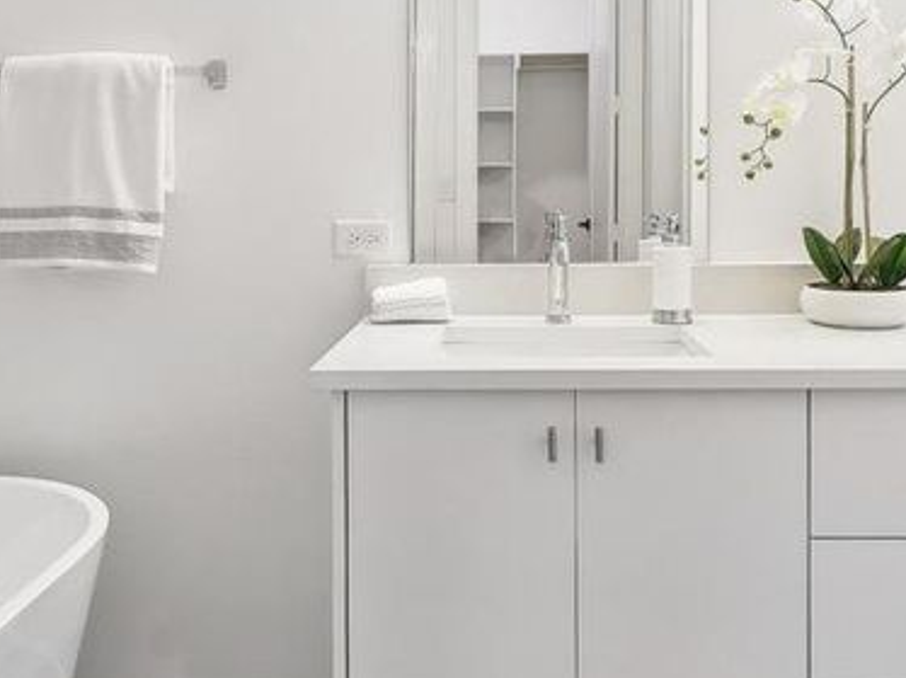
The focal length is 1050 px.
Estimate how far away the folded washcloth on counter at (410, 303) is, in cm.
189.8
